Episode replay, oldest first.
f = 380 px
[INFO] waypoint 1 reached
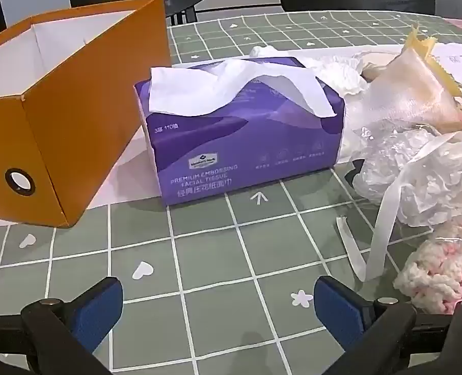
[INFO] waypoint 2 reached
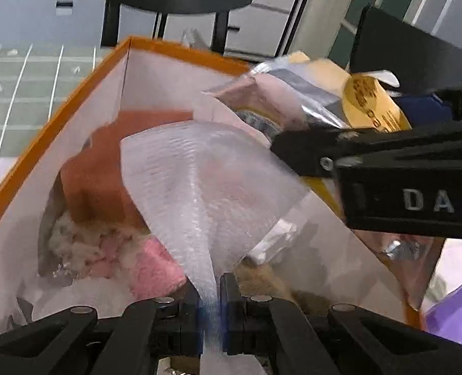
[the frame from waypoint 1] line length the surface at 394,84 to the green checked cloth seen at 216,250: 26.0 cm.
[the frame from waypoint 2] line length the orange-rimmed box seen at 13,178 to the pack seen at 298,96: 13.7 cm.
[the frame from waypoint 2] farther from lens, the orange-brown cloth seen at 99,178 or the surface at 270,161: The orange-brown cloth seen at 99,178.
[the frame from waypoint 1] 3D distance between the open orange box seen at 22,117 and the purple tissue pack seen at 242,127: 15.0 cm.
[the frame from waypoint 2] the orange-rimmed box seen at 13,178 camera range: 16.1 cm.
